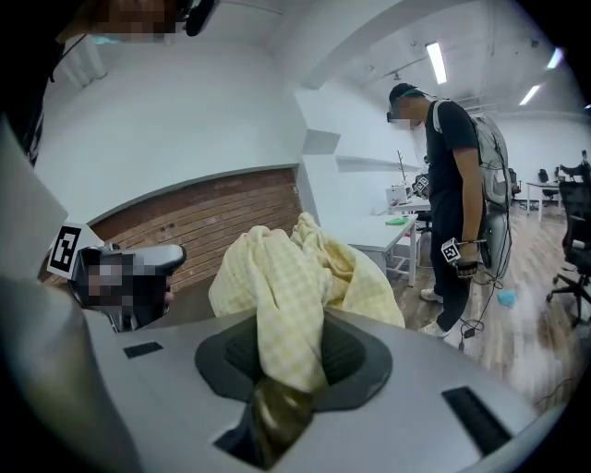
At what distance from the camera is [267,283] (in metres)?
0.104

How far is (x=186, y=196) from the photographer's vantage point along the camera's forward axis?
778 millimetres

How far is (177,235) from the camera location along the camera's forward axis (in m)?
0.763

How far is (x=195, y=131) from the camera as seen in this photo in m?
0.656

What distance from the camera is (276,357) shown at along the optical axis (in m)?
0.076

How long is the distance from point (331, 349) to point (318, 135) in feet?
4.108

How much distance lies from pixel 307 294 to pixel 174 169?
1014 millimetres

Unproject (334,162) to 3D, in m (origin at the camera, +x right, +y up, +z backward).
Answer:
(0.368, 0.729, -1.214)

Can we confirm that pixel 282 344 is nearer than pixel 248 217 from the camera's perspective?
Yes

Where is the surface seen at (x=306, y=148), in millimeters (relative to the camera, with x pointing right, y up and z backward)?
(79, 721, -1002)

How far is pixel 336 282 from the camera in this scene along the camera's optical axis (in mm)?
116

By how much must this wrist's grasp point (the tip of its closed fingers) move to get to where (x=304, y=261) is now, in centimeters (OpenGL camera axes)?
(1.3, 3.4, -0.6)

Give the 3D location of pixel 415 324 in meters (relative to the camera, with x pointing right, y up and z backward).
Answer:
(0.905, -0.660, -0.765)

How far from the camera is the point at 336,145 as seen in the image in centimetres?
113.4

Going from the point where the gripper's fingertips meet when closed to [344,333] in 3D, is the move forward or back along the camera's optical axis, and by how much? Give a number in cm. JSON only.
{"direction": "back", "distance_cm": 3.6}

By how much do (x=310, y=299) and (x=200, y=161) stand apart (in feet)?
3.304

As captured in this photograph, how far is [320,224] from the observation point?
3.776ft

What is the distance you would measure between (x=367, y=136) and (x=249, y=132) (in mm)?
1728

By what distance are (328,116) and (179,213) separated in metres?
1.392

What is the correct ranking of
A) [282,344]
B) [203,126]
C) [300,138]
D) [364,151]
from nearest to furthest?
1. [282,344]
2. [203,126]
3. [300,138]
4. [364,151]

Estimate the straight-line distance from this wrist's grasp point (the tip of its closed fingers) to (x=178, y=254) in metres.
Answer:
0.141

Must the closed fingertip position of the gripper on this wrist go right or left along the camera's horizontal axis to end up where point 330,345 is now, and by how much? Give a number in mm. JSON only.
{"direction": "right", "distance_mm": 30}

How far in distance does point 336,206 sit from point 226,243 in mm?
976

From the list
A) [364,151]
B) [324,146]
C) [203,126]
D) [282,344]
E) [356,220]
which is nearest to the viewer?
[282,344]

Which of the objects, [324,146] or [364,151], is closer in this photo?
[324,146]

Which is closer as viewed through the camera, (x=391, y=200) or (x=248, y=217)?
(x=248, y=217)

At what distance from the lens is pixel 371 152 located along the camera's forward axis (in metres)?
1.665
